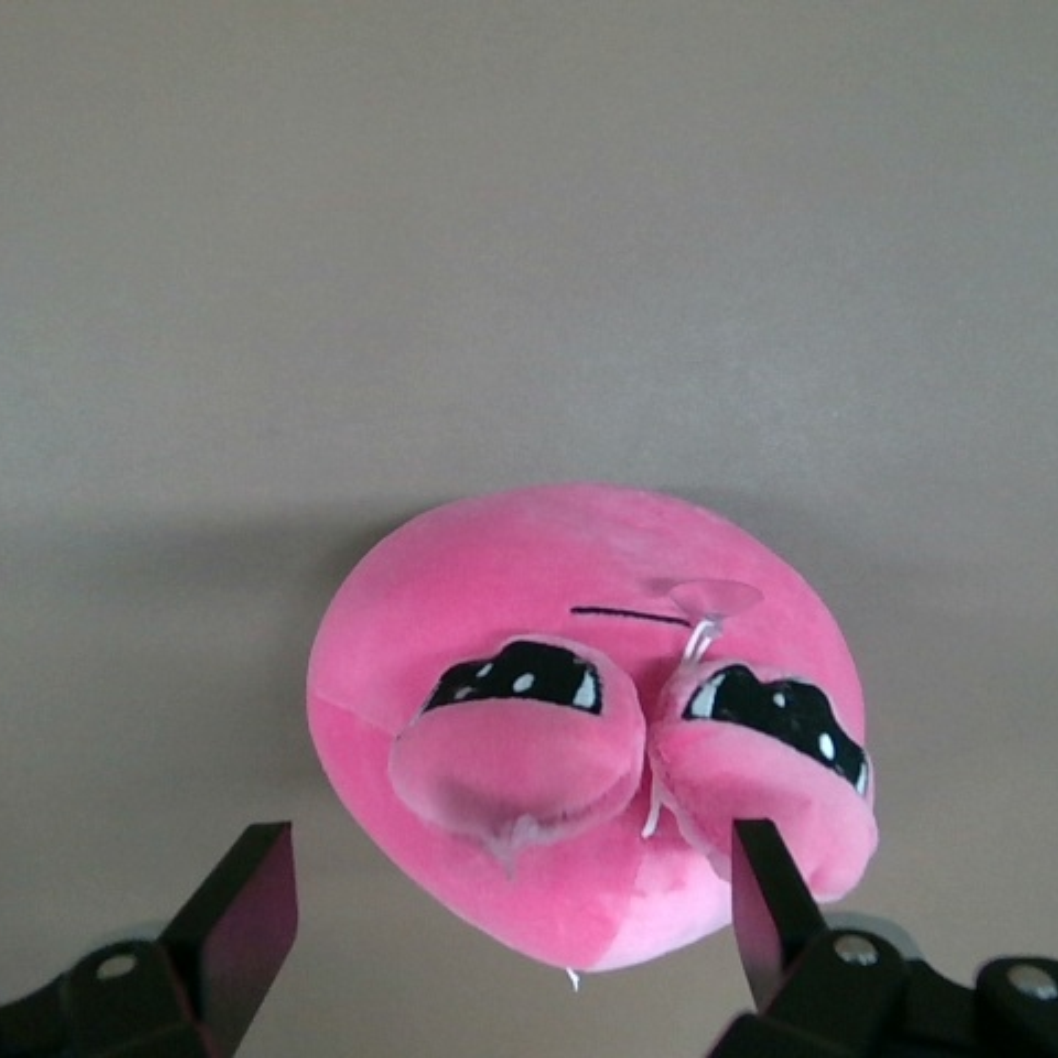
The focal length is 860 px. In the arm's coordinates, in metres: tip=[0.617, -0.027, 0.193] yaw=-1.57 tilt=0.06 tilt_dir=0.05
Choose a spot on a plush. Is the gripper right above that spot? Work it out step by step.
Plush: at (571, 677)
Spot straight below the gripper: (516, 819)
Error right in the image ~ 0.012 m
Error up in the image ~ 0.024 m
Image right, in the arm's axes = (cos(yaw), sin(yaw)) = (cos(-1.57), sin(-1.57)) = (0.001, -1.000)
Image up, in the arm's axes = (-sin(yaw), cos(yaw)) = (1.000, 0.001)
Move = error right * image right + error up * image up = 0.012 * (0.001, -1.000) + 0.024 * (1.000, 0.001) = (0.024, -0.012) m
Target = tip + move = (0.617, -0.027) + (0.024, -0.012) = (0.641, -0.039) m
Distance to move = sqrt(0.024**2 + (-0.012)**2) = 0.027 m
Lined up (within 0.02 m)? 0.027 >= 0.02, so no
